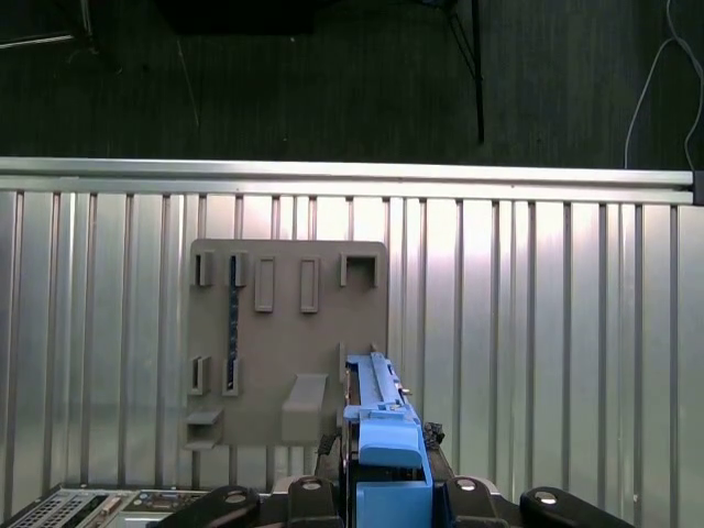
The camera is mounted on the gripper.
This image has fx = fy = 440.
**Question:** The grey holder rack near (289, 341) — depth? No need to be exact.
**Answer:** 46 cm

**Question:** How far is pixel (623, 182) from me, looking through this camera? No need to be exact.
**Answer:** 47 cm

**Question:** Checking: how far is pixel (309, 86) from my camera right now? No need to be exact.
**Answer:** 131 cm

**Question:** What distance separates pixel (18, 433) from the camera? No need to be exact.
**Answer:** 46 cm

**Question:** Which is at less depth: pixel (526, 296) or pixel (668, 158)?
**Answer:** Pixel (526, 296)

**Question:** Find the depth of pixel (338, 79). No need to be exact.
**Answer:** 131 cm

